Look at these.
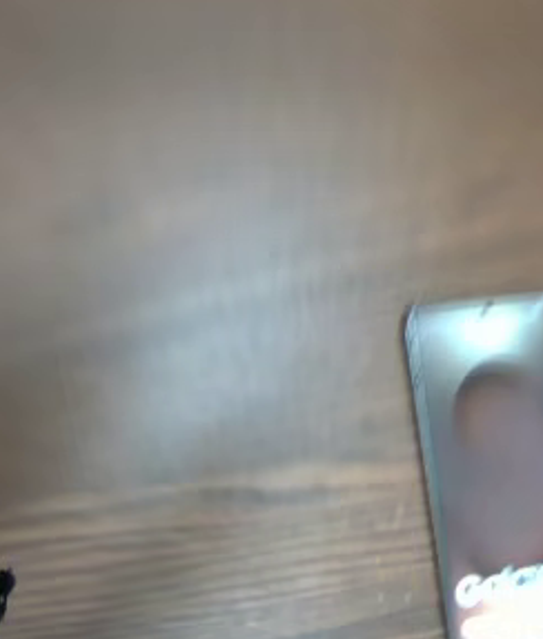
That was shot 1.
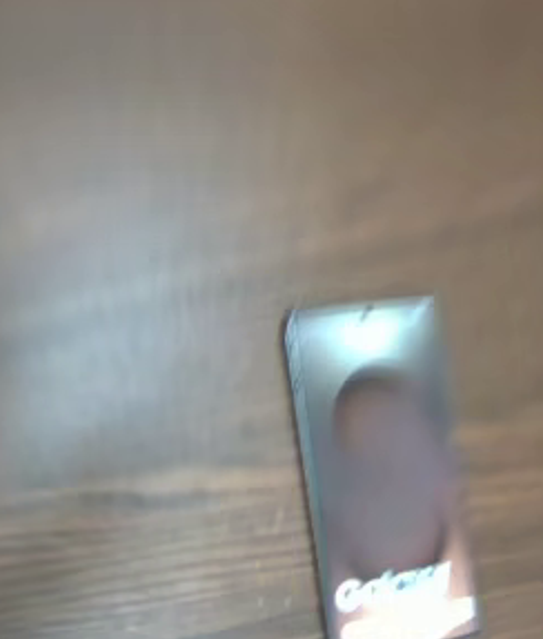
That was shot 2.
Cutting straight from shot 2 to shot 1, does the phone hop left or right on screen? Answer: right
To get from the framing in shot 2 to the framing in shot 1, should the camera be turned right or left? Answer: left
